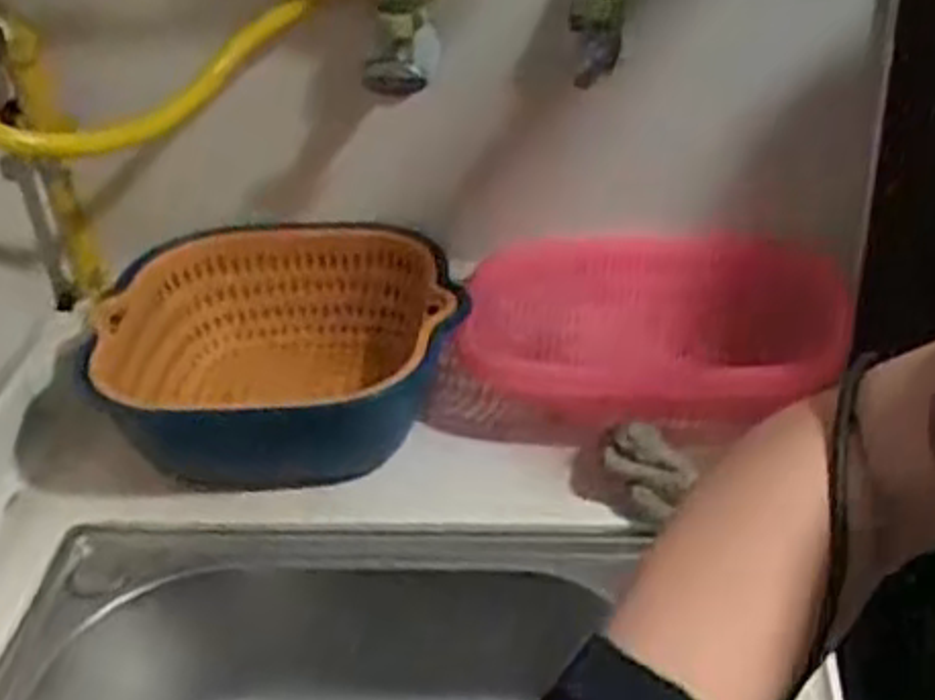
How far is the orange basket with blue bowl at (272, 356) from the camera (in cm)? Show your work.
Opposite edges: (79, 356), (441, 356)
Physical span ≈ 27.5 cm
Apparent span = 441 − 79 = 362 px
Focal length ≈ 1170 px
Distance from the camera = focal length × physical span ÷ apparent span = 1170 × 27.5 ÷ 362 = 88.9 cm
